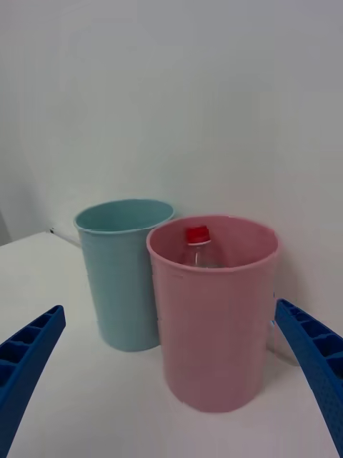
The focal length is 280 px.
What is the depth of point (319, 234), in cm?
35.5
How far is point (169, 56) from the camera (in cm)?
42.4
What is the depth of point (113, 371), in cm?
44.0
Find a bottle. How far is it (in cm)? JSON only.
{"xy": [199, 248], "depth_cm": 41.6}
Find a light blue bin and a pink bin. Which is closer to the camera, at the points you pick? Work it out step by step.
Light blue bin: pixel (117, 260), depth ≈ 40.3 cm
Pink bin: pixel (214, 339), depth ≈ 32.2 cm
Depths: 32.2 < 40.3
Answer: pink bin
